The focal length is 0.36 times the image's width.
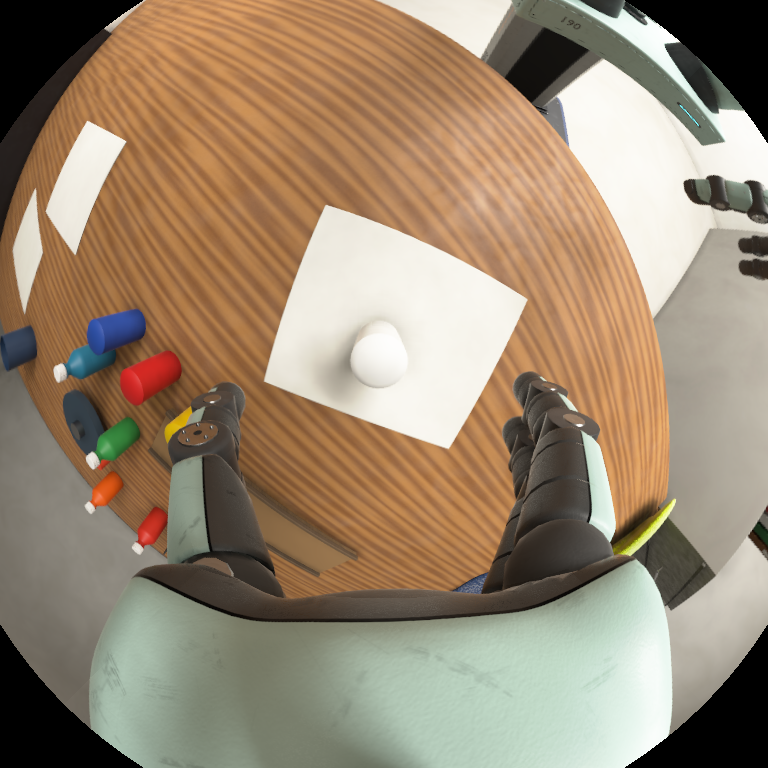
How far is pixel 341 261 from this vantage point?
294 mm

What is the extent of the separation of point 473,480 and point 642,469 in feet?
1.725

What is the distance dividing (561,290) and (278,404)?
428mm

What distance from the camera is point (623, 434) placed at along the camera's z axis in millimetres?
406

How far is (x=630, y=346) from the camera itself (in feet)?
1.115

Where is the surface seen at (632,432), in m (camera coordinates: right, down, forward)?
(0.533, 0.104, 0.407)

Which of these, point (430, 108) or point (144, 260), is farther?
point (144, 260)

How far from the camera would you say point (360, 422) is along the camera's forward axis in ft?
1.217

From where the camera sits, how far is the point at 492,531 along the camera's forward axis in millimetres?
473

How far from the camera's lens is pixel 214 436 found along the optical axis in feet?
0.275

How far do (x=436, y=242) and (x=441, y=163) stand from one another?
0.109 m

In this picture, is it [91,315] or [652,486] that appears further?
[652,486]

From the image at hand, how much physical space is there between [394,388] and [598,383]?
1.146 feet

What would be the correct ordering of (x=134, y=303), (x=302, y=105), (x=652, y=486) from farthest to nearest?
(x=652, y=486) → (x=134, y=303) → (x=302, y=105)

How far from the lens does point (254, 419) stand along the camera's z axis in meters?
0.366

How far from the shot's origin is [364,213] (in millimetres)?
276

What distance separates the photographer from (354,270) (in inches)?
11.73

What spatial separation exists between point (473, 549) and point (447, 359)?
432mm

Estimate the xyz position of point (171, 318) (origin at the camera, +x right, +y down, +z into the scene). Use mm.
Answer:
(-311, -96, 307)

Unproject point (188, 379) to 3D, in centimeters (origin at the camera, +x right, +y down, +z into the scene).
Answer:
(-29.7, -0.7, 34.1)

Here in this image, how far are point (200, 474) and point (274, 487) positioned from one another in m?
0.399

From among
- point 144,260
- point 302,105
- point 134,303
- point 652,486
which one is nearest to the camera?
point 302,105

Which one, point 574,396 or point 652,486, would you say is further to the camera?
point 652,486
